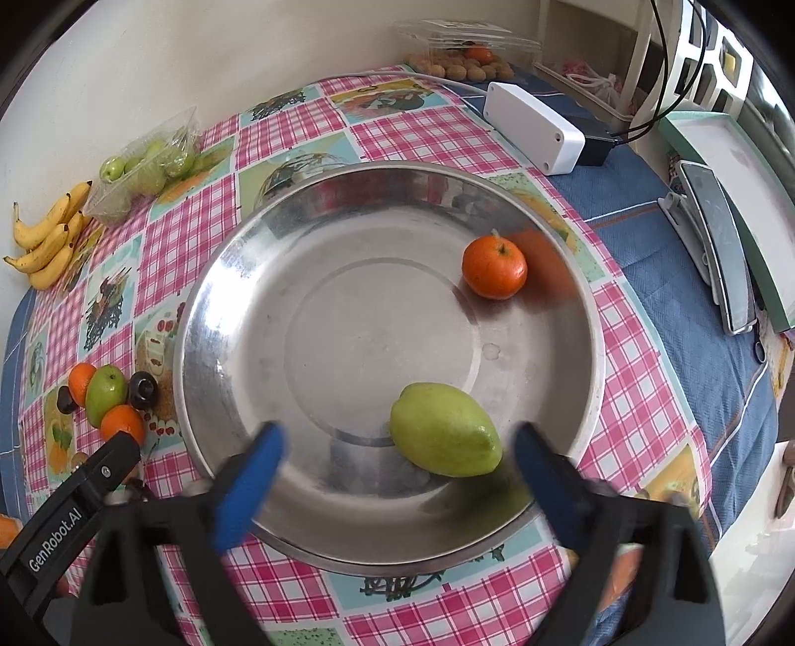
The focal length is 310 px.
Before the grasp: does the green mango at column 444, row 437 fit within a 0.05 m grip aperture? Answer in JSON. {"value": true}
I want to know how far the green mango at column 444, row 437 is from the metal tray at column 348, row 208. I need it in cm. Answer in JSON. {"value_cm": 16.3}
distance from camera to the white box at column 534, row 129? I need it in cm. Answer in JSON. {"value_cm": 20.0}
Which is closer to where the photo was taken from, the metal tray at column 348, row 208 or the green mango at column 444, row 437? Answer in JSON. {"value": "green mango"}
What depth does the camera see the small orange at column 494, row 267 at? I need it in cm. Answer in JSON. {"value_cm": 15.3}
